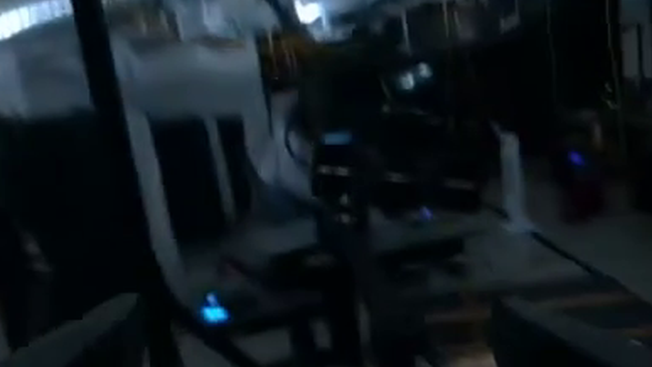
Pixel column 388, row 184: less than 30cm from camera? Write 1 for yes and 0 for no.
0
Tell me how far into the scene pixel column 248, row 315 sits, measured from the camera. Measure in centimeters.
121.9cm
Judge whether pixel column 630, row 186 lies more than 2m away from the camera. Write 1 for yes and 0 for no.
1
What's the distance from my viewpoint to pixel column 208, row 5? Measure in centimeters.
411.8cm
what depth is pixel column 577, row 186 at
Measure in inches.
169.3in
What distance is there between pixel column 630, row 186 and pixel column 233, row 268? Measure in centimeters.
357.9cm
